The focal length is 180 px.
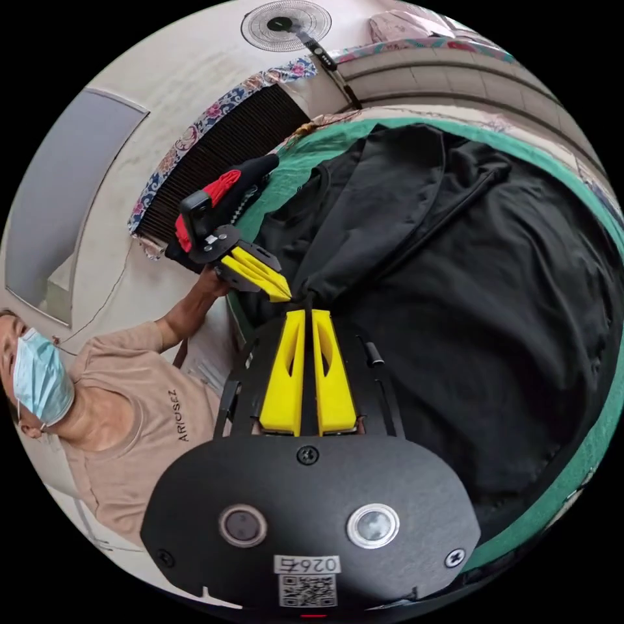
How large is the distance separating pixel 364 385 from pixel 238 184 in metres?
0.750

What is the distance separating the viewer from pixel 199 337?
0.431 meters

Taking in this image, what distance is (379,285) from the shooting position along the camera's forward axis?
0.704 ft

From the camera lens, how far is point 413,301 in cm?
18.5

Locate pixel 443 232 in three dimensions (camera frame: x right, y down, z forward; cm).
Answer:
(16.1, -10.5, 18.1)

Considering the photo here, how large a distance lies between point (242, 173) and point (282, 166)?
0.695 ft

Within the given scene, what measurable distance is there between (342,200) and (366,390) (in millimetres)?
326

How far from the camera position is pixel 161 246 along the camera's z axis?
3.118ft

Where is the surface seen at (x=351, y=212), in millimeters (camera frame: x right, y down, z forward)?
(61, -172, 271)

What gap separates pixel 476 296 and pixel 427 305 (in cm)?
5.5

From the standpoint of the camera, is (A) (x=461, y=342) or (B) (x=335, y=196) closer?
(A) (x=461, y=342)

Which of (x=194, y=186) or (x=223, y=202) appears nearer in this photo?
(x=223, y=202)

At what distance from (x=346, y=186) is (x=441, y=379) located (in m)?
0.355

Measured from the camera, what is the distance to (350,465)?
0.041 metres

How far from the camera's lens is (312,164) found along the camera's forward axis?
1.563 feet

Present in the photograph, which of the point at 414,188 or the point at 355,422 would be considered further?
the point at 414,188

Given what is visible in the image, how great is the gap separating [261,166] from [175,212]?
758 mm

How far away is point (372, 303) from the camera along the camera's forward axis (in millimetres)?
216

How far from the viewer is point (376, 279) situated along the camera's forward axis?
218mm

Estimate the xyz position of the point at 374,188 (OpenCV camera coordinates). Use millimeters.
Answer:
(104, -221, 261)

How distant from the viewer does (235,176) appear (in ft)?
1.652

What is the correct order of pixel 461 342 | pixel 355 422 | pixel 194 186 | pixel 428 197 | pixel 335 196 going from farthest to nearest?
pixel 194 186 > pixel 335 196 > pixel 428 197 > pixel 461 342 > pixel 355 422

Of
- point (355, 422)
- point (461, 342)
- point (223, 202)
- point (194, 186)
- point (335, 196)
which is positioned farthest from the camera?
point (194, 186)
